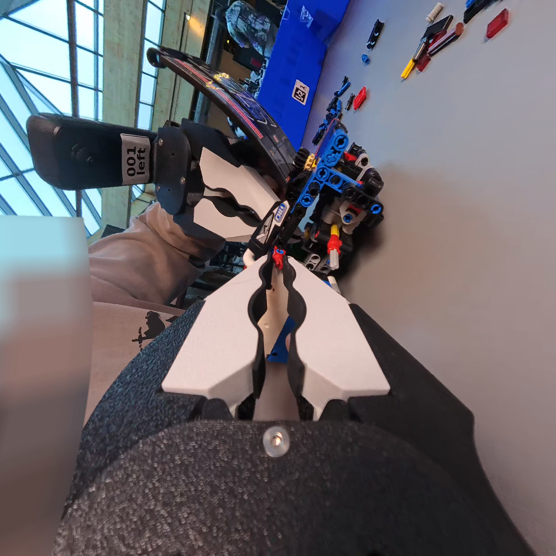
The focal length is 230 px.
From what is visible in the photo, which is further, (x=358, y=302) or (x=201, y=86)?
(x=358, y=302)

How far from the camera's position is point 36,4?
3.835 m

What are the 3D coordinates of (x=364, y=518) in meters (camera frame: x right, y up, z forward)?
(0.015, -0.041, 0.040)

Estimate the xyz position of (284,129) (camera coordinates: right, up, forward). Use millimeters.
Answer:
(12, 275, 433)

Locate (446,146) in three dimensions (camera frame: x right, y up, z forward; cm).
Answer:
(9.4, 7.3, 13.0)

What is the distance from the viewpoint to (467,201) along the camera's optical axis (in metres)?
0.109

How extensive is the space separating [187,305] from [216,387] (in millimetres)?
1637

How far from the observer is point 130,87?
411.5 cm

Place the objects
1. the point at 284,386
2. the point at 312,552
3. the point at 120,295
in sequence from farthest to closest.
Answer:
the point at 120,295 → the point at 284,386 → the point at 312,552

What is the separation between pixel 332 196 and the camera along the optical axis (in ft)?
0.471

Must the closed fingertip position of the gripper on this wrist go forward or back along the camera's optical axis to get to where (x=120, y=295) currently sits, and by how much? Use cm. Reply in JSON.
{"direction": "forward", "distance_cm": 18.3}

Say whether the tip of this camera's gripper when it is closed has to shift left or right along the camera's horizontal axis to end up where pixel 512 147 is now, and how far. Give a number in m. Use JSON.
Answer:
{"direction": "right", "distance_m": 0.098}

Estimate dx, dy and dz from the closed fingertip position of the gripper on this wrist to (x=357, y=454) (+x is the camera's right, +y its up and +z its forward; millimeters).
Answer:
(16, -50, -105)

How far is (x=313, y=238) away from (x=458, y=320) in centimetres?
8.9

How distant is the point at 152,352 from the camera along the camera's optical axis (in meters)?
0.073

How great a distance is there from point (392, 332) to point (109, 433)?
0.410 ft

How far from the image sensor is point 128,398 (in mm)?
61

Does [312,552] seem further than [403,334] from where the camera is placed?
No

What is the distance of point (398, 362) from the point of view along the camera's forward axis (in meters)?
0.071

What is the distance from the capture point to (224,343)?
7.6 cm

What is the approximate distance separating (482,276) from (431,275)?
0.022m

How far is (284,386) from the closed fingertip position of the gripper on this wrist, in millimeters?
140

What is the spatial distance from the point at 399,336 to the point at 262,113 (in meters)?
0.158

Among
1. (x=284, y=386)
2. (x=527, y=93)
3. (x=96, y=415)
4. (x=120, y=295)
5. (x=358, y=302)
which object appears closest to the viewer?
(x=96, y=415)

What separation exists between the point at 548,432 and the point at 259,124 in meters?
0.175

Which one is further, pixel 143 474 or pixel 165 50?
pixel 165 50

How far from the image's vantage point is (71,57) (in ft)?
13.277
